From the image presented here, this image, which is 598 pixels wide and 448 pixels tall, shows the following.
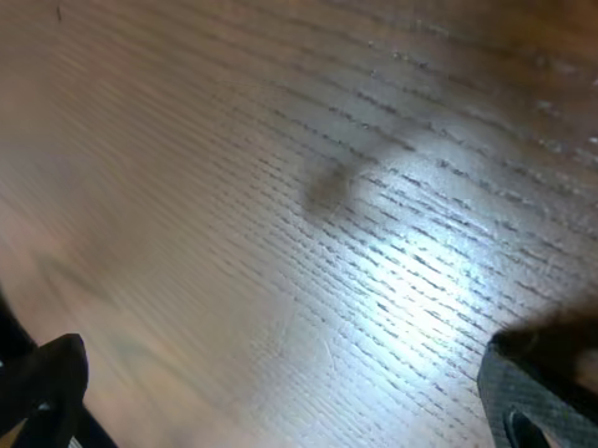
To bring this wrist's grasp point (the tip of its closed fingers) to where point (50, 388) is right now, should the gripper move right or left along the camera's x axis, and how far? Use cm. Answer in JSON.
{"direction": "left", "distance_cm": 4.6}

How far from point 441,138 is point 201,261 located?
4.08 inches

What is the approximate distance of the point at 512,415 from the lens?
85 mm

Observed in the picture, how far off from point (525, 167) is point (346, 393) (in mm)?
92

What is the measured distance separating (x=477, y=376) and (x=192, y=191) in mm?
104

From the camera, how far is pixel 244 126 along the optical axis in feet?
0.376

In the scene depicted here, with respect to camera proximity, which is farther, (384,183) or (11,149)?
(11,149)

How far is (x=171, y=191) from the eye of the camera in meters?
0.149

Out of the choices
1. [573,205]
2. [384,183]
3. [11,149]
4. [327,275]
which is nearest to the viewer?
[573,205]

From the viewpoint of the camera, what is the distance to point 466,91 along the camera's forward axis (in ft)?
0.253

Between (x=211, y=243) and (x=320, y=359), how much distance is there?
0.183 feet

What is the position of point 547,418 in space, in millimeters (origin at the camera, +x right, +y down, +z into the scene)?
(45, 35, 74)

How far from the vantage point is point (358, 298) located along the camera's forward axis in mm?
114

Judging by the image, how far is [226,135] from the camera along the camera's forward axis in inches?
4.73

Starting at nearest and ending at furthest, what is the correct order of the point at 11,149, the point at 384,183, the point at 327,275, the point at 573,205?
the point at 573,205 < the point at 384,183 < the point at 327,275 < the point at 11,149

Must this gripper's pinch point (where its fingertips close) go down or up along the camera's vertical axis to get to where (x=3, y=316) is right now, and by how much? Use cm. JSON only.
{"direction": "down", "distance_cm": 6.6}

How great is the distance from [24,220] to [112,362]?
0.377 ft

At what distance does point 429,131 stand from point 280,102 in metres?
0.039

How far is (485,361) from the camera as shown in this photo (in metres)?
0.096

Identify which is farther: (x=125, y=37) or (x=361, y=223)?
(x=125, y=37)

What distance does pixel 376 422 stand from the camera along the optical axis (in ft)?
0.426

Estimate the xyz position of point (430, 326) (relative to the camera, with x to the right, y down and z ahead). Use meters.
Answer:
(0.033, 0.026, 0.103)

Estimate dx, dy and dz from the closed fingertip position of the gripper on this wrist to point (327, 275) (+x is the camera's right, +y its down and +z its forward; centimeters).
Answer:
(1.1, -1.9, 2.3)

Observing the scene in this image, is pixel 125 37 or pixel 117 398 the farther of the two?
pixel 117 398

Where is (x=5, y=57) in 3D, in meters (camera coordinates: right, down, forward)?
(-0.144, -0.082, 0.191)

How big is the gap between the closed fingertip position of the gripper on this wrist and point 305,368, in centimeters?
4.9

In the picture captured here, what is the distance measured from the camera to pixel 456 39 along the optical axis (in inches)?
2.94
